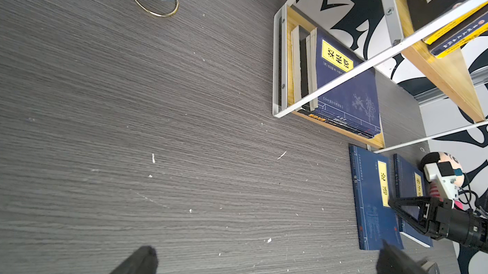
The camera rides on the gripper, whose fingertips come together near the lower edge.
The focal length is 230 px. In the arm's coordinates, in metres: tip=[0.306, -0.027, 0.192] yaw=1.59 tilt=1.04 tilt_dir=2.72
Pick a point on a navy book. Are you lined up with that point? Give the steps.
Navy book: at (375, 215)
Going straight down, the gripper lands at: (154, 250)
Error right in the image ≈ 0.406 m
Error up in the image ≈ 0.050 m
Image right, in the arm's axes = (cos(yaw), sin(yaw)) = (cos(1.59), sin(1.59)) = (-0.019, 1.000)
Image up, in the arm's axes = (-sin(yaw), cos(yaw)) = (-1.000, -0.019)
Move = error right × image right + error up × image up = 0.406 × (-0.019, 1.000) + 0.050 × (-1.000, -0.019) = (-0.058, 0.405) m
Goal = tip + move = (0.306, -0.027) + (-0.058, 0.405) = (0.248, 0.378) m
Length of the move = √((-0.058)² + 0.405²) = 0.409 m
Lined up (within 0.02 m)? 0.409 ≥ 0.02, so no
